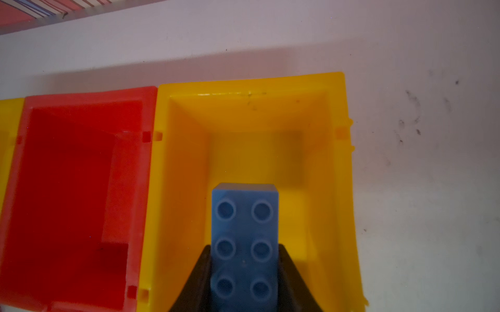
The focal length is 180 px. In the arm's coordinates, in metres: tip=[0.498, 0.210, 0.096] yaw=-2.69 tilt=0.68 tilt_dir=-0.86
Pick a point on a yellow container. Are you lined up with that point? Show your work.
Yellow container: pixel (262, 130)
Where the gripper would land if lowered straight down: (238, 254)
Error right in the picture ≈ 0.011 m
Error up in the picture ≈ 0.086 m
Picture right, in the arm's axes = (cos(yaw), sin(yaw)) = (cos(-2.69), sin(-2.69)) = (-0.900, -0.436)
Picture up, in the arm's axes = (-sin(yaw), cos(yaw)) = (0.436, -0.900)
Move = error right × picture right + error up × picture up = 0.011 × (-0.900, -0.436) + 0.086 × (0.436, -0.900) = (0.028, -0.082) m
New position = tip + move = (0.498, 0.210) + (0.028, -0.082) = (0.526, 0.128) m
Distance to move = √(0.028² + (-0.082)²) = 0.087 m
Lined up (within 0.02 m)? 0.087 ≥ 0.02, so no
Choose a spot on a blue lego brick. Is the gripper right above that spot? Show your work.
Blue lego brick: pixel (243, 250)
Where the gripper would land if lowered straight down: (238, 254)
Error right in the picture ≈ 0.006 m
Error up in the picture ≈ 0.007 m
Picture right, in the arm's axes = (cos(yaw), sin(yaw)) = (cos(-2.69), sin(-2.69)) = (-0.900, -0.436)
Picture up, in the arm's axes = (-sin(yaw), cos(yaw)) = (0.436, -0.900)
Move = error right × picture right + error up × picture up = 0.006 × (-0.900, -0.436) + 0.007 × (0.436, -0.900) = (-0.002, -0.009) m
New position = tip + move = (0.498, 0.210) + (-0.002, -0.009) = (0.496, 0.201) m
Distance to move = √((-0.002)² + (-0.009)²) = 0.009 m
Lined up (within 0.02 m)? 0.009 < 0.02, so yes
